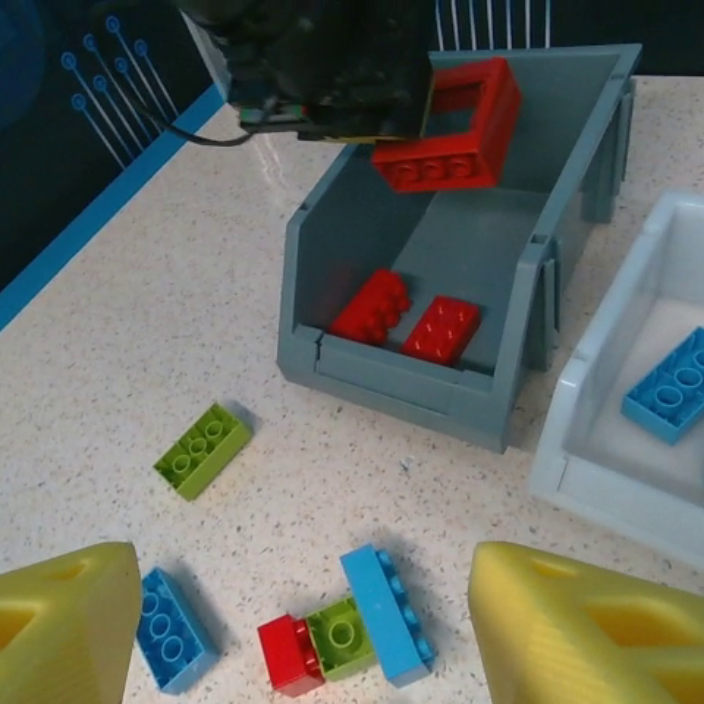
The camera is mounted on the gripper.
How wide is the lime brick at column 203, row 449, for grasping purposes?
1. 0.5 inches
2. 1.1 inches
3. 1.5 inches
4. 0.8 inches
3
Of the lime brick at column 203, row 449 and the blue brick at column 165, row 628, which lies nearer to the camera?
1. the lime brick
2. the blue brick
2
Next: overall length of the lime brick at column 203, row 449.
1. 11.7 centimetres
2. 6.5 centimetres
2
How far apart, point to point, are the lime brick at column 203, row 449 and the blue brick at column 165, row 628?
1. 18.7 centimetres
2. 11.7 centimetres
2
